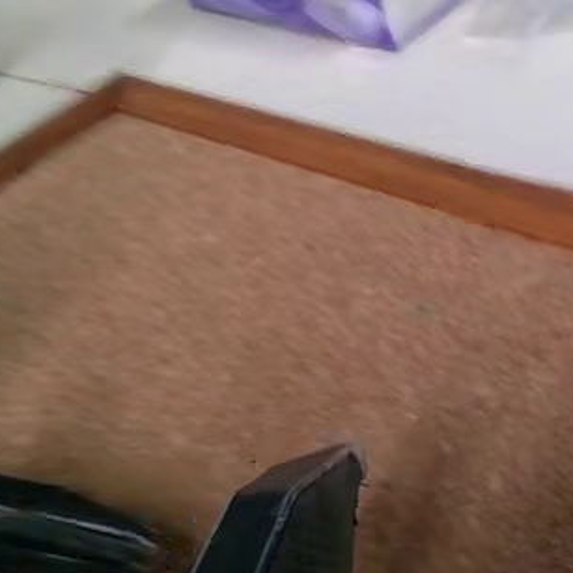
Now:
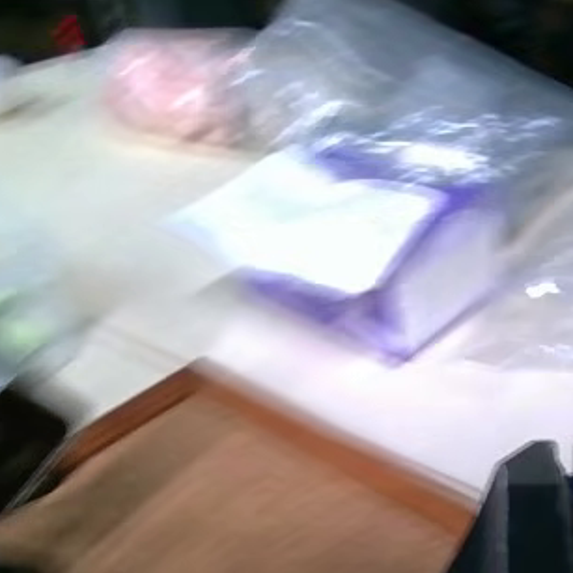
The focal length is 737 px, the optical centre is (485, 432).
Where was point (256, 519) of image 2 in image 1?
[192, 236]
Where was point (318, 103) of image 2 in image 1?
out of view
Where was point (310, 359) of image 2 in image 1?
[271, 64]
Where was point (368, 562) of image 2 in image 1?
[343, 265]
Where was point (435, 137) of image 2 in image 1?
out of view
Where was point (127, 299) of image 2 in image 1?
[48, 40]
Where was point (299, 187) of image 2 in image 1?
out of view
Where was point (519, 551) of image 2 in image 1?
on the gripper
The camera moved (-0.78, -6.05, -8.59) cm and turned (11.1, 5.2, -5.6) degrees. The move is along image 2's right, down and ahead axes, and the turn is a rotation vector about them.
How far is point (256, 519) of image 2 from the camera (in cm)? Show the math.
Match in image 1: (192, 236)
Lens distortion: small
Corrected for the turn = (192, 236) rotated by (-11.1, -5.2, 5.6) degrees = (138, 348)
Parallax in y = 348 - 519 = -171 px
Pixels from centre = 348 - 432 = -84 px
Depth = (focal length × move down - pixels from centre × move ahead) / parallax = (737 × (-6.05) - (-84) × (-8.59)) / (-171) = (-4458.85 - 721.56) / (-171) = -5180.41 / (-171) = 30.3 cm
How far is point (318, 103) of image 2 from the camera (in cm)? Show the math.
Match in image 1: out of view, so can't triangulate
Depth by eye ≈ 51.7 cm
